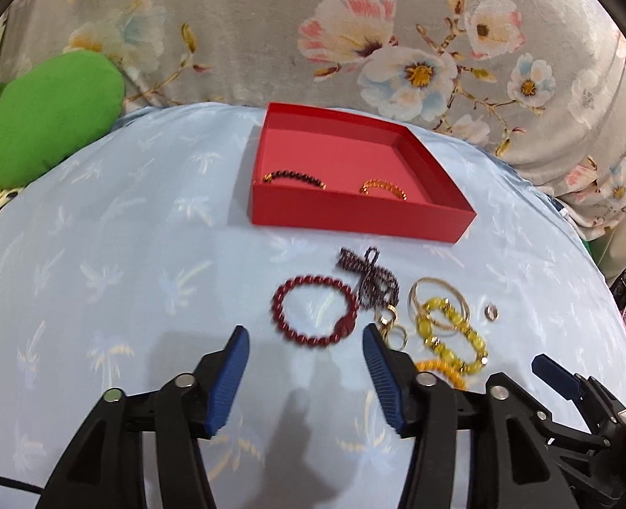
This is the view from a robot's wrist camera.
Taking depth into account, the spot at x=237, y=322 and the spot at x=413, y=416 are 0.135 m apart.
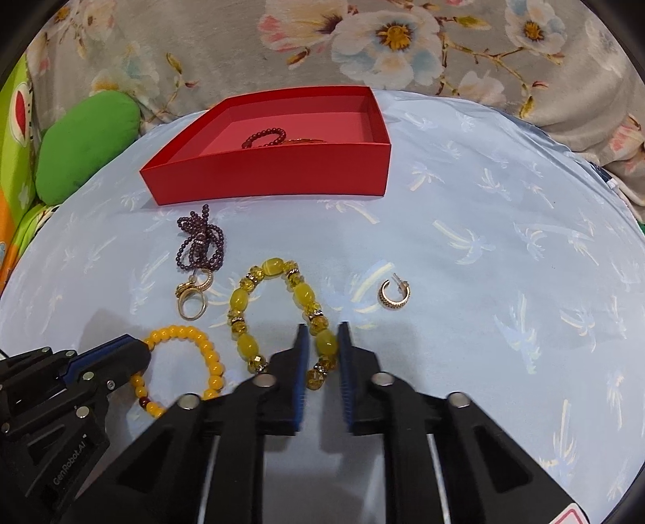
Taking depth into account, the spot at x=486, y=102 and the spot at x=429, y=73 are 0.146 m apart.
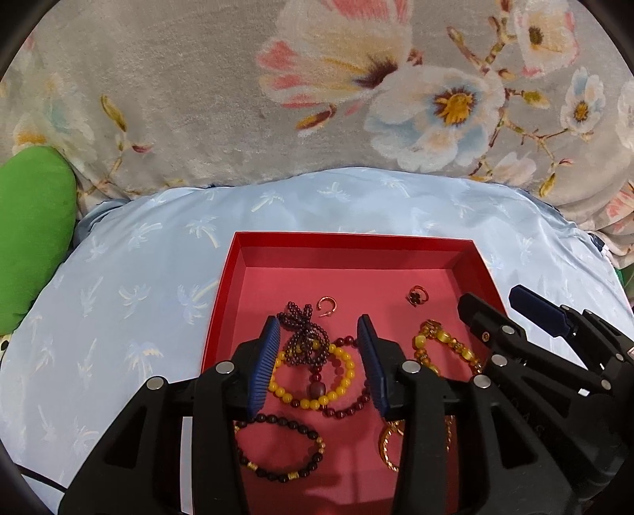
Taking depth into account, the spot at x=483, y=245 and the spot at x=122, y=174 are 0.553 m apart.
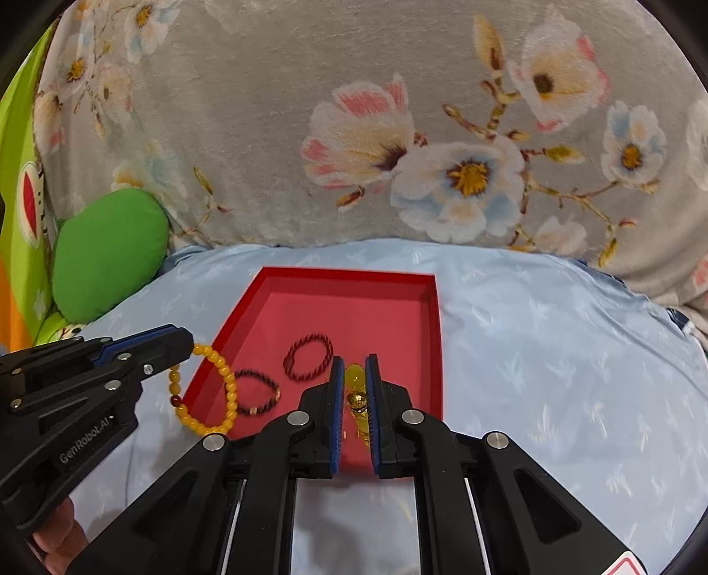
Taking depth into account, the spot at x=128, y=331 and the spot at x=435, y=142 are 0.567 m apart.
